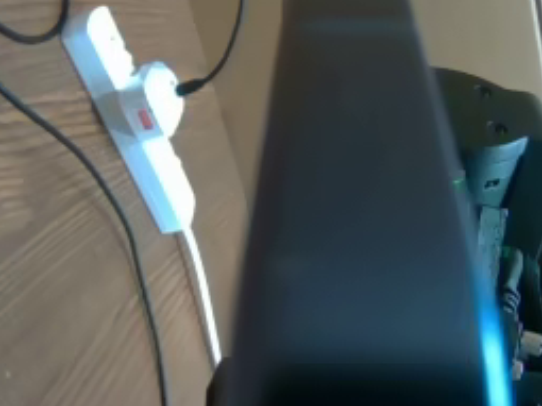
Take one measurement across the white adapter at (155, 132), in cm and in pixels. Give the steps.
Real size ≈ 19.8 cm
Edge pixels: (93, 10), (195, 208)
Apparent size = √((195 − 93)² + (208 − 10)²) = 223 px
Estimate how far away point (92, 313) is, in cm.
47.9
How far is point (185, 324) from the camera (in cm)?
63.7
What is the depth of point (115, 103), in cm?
55.0
